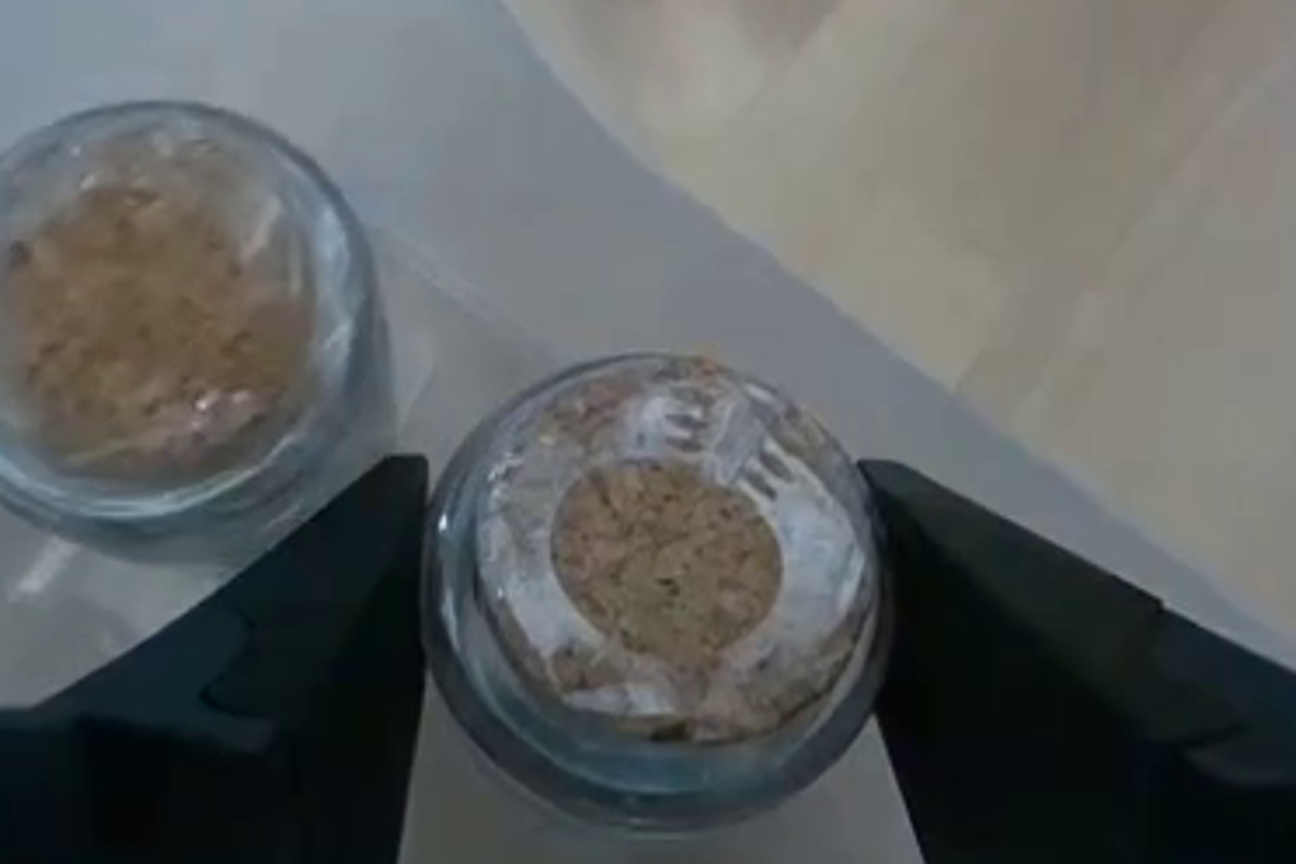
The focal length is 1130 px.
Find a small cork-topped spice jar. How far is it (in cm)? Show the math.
Pixel: (656, 600)
Endpoints: (633, 356), (675, 828)
Size in pixels = sqrt((675 - 633)**2 + (828 - 356)**2) = 474 px
True size ~ 3.6 cm
Distance = focal length * true size / size in pixels = 1130 * 3.6 / 474 = 8.6 cm
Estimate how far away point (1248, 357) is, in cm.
16.8
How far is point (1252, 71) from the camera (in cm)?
17.7
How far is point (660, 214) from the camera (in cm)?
16.3
